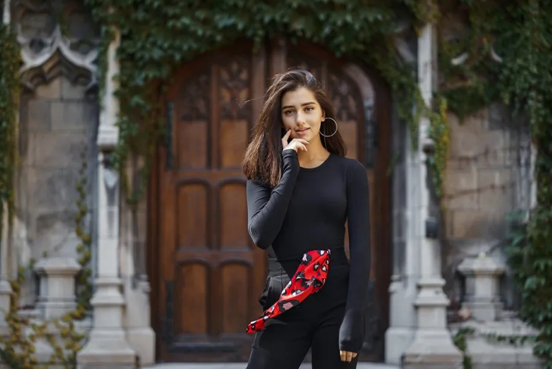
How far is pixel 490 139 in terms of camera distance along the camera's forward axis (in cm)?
739

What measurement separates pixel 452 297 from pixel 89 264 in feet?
8.85

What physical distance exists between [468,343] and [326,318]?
4.13 metres

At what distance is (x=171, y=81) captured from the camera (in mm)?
7380

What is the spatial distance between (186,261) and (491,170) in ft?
7.86

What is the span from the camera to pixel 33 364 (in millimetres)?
6975

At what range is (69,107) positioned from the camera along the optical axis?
735 cm

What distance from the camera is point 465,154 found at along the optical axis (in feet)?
24.2

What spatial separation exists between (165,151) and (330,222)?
4238mm

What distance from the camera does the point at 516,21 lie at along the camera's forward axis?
7.33 metres

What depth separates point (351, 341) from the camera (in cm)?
313

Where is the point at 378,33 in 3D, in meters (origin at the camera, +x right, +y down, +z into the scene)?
(0.76, -1.11, 7.24)

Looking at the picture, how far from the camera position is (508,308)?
7.29 meters

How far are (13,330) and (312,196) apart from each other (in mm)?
4356

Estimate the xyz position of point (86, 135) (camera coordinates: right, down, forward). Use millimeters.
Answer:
(-1418, -365, 7315)

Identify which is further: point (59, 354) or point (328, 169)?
point (59, 354)

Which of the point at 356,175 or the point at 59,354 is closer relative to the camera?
the point at 356,175

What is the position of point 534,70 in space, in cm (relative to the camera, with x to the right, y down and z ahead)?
(188, -83, 712)

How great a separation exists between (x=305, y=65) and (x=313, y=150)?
13.5 feet

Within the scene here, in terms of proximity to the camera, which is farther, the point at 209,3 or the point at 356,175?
the point at 209,3

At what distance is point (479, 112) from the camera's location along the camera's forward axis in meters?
7.40
